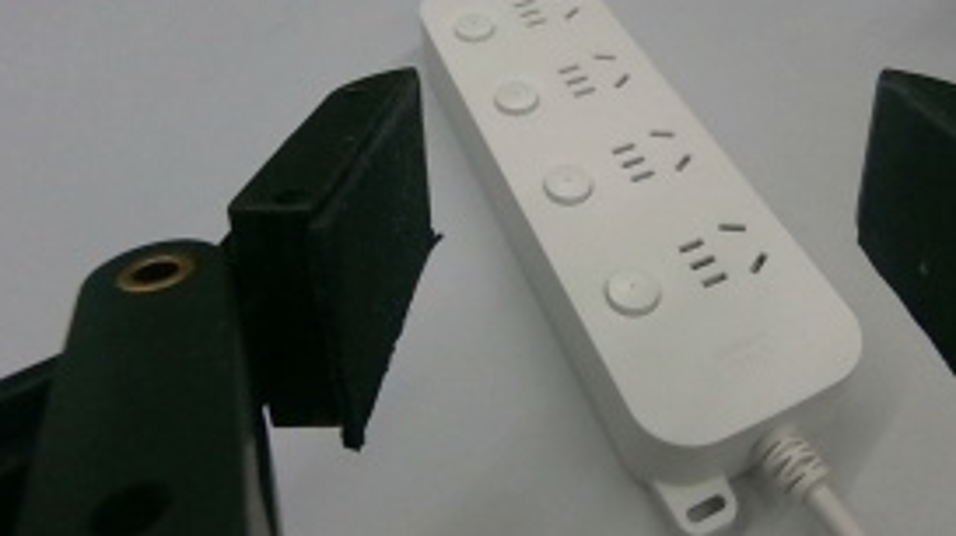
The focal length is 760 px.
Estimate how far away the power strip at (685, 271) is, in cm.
22.2
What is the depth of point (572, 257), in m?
0.217
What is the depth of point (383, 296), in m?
0.090
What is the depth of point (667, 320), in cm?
20.3
